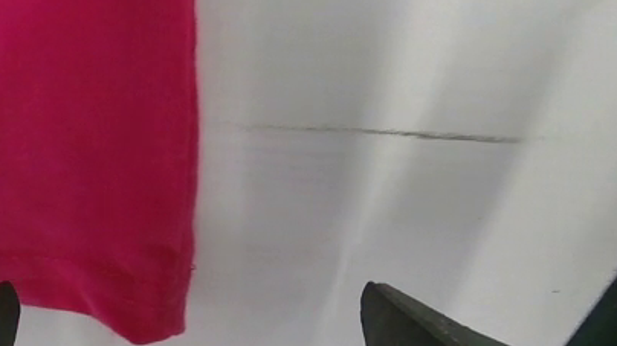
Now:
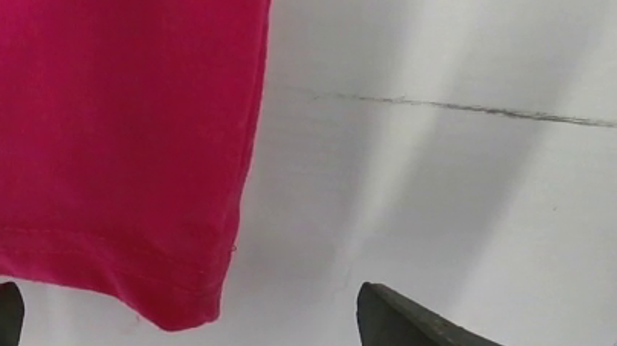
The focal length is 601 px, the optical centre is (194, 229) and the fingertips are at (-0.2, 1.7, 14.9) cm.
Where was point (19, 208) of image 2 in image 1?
out of view
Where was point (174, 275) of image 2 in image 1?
[139, 293]
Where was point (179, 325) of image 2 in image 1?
[147, 339]
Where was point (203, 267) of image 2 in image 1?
[164, 285]
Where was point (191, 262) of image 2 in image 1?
[153, 281]
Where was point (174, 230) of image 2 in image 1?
[136, 253]
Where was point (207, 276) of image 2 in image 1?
[168, 293]
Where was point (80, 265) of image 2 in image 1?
[56, 288]
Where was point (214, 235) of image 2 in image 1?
[172, 255]
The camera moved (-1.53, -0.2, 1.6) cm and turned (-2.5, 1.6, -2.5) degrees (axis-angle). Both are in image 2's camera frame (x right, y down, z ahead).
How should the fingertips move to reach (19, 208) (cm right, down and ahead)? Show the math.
Match in image 1: out of view, so can't triangulate
Estimated depth: about 14.9 cm
Right of the camera = (x - centre x) * depth / focal length = (19 - 194) * 14.9 / 601 = -4.3 cm
Down from the camera = (y - centre y) * depth / focal length = (208 - 229) * 14.9 / 601 = -0.5 cm
Offset = (right, down, depth) - fingertips = (-4.3, -0.5, 14.9) - (-0.2, 1.7, 14.9) = (-4.1, -2.2, 0.0) cm
Between the fingers? no
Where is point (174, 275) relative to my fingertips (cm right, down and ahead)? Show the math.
Match in image 1: (139, 293)
Lens distortion: small
Without the rotation = (139, 293) rotated by (2.5, -1.6, 2.5) degrees = (120, 264)
Shift in x = 120 - 174 = -54 px
Pixels from centre = 120 - 194 = -74 px
Depth = (focal length * move right - pixels from centre * move ahead) / shift = (601 * (-1.53) - (-74) * 1.6) / (-54) = (-919.53 - (-118.4)) / (-54) = -801.13 / (-54) = 14.8 cm
Right of the camera = (x - centre x) * depth / focal length = (174 - 194) * 14.8 / 601 = -0.5 cm
Down from the camera = (y - centre y) * depth / focal length = (275 - 229) * 14.8 / 601 = 1.1 cm
Offset = (right, down, depth) - fingertips = (-0.5, 1.1, 14.8) - (-0.2, 1.7, 14.9) = (-0.3, -0.6, -0.1) cm
Between the fingers? yes
